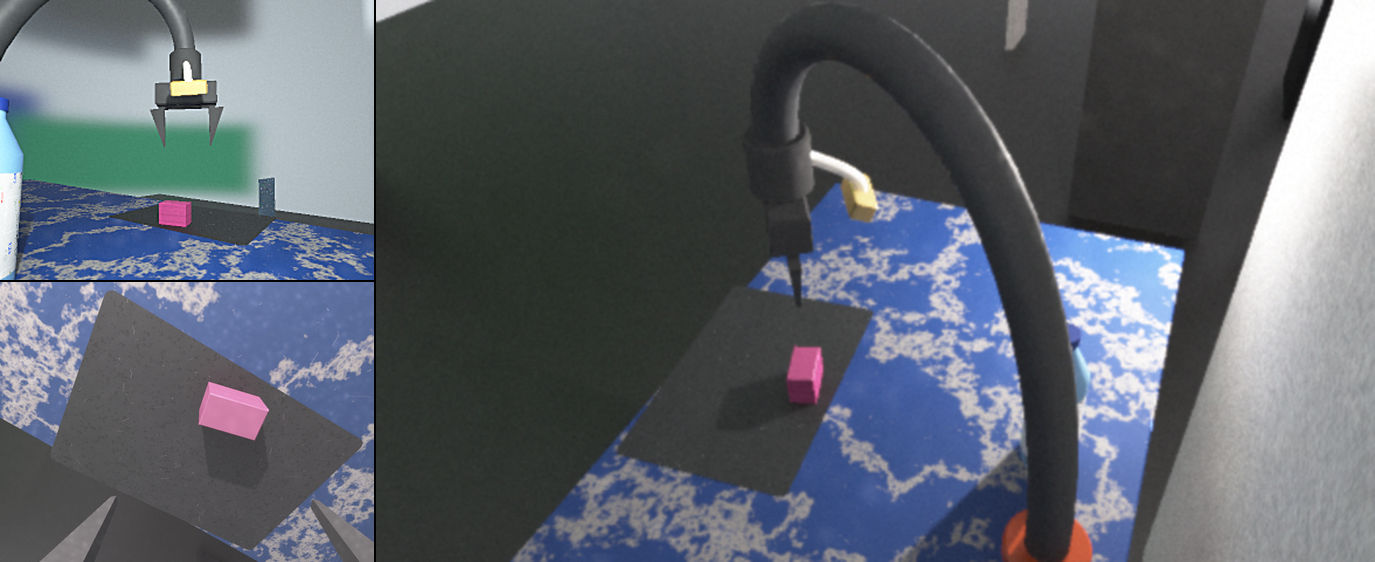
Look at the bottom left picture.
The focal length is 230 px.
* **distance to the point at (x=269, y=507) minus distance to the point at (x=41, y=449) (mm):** -1003
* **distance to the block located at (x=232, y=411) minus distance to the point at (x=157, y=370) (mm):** -33
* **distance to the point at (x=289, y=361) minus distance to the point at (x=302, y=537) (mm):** -100
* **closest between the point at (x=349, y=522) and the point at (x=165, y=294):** point at (x=165, y=294)
